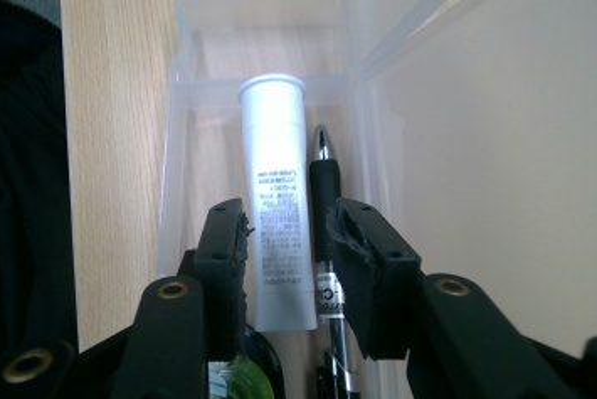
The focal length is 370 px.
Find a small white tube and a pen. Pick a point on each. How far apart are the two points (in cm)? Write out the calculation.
Small white tube: pixel (273, 93), depth ≈ 13.2 cm
Pen: pixel (337, 381), depth ≈ 12.5 cm
Difference in the image plane ≈ 10.3 cm
Depth difference = 13.2 - 12.5 = 0.7 cm
Distance = sqrt(difference in the image plane^2 + depth difference^2) = sqrt(10.3^2 + 0.7^2) = 10.3 cm
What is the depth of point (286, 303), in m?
0.12
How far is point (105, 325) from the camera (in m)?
0.14
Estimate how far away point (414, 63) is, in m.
0.16
